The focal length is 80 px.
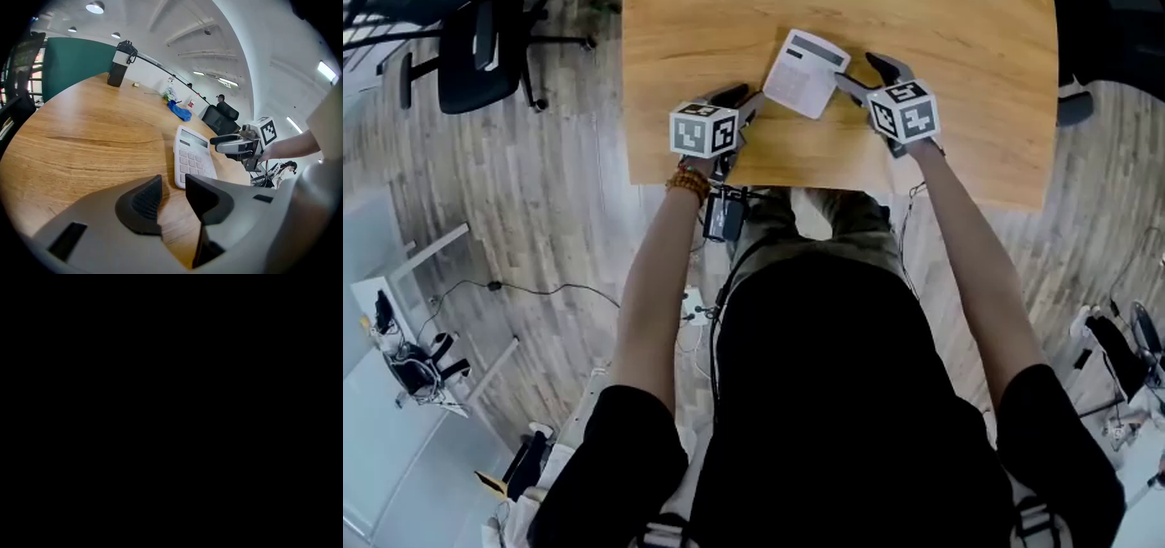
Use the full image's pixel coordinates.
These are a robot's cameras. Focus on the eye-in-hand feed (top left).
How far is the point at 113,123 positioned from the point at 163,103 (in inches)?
15.13

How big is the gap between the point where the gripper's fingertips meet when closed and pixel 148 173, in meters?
0.045

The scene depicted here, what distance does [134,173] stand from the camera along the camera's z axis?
0.105 meters

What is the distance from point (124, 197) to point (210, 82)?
613.2 centimetres

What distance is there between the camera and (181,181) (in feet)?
0.385

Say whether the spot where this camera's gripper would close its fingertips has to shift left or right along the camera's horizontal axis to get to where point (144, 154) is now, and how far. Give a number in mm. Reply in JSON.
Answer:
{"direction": "left", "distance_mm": 57}

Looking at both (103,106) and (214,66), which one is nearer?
(103,106)

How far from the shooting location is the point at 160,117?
0.297m

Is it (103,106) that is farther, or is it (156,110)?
(156,110)

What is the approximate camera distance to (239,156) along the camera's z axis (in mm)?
205

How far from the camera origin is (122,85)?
0.362 meters

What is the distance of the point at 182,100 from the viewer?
922 mm

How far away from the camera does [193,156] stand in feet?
0.556

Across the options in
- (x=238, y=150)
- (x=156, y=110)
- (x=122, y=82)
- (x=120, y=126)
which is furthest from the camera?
(x=122, y=82)

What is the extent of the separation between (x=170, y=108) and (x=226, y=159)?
1.337 feet

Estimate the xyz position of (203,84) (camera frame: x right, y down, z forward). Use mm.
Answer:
(2143, -3424, 4616)

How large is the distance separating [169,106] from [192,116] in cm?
29.8

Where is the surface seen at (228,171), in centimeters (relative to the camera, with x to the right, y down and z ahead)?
(23.2, 14.6, 27.0)

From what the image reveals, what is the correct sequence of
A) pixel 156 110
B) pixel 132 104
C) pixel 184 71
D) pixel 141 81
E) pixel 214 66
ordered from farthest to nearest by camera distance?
pixel 184 71
pixel 214 66
pixel 141 81
pixel 156 110
pixel 132 104

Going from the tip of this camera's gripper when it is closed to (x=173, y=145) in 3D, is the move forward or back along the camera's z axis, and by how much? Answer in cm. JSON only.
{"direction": "forward", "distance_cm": 9.6}

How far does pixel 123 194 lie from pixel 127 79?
0.809 metres

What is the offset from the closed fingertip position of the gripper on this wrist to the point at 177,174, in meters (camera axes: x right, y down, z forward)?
(0.001, 0.010, 0.014)

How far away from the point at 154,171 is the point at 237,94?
5680mm

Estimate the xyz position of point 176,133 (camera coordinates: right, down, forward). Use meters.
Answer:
(0.015, -0.007, 0.267)

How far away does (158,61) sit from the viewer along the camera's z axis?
378.8 cm

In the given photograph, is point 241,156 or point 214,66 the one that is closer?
point 241,156

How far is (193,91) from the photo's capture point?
88.8cm
